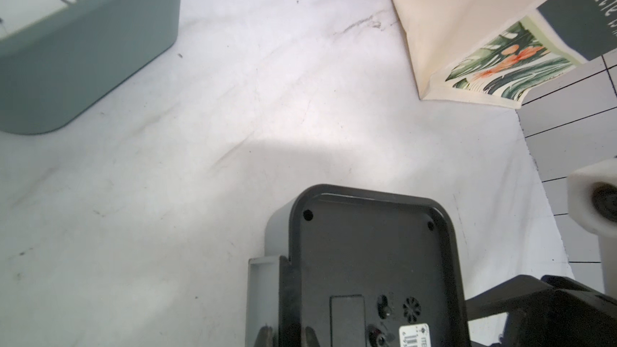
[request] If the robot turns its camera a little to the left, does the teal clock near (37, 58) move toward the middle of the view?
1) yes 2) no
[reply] 1
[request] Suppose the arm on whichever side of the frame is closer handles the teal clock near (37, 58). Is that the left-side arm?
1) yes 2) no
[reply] 1
